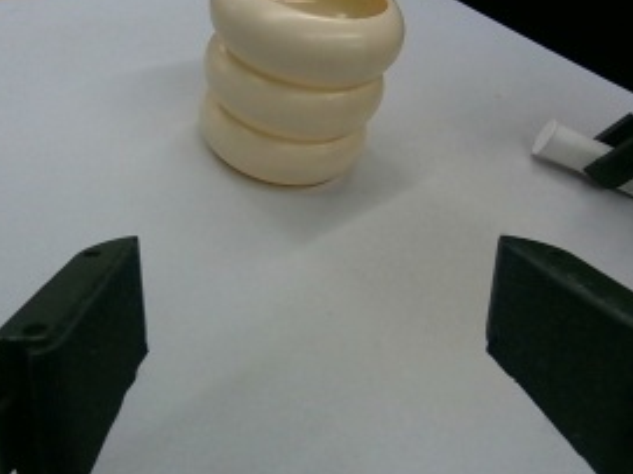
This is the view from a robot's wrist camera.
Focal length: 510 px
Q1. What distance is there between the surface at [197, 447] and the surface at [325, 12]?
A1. 24.2 cm

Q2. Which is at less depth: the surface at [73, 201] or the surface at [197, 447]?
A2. the surface at [197, 447]

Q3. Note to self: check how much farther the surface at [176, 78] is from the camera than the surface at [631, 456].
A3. 28.3 cm

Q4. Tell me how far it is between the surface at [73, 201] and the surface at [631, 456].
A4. 25.3 cm

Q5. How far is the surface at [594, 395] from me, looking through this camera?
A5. 7.9 cm

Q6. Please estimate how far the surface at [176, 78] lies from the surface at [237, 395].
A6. 24.5 cm

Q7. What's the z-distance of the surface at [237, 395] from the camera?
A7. 20.6 cm

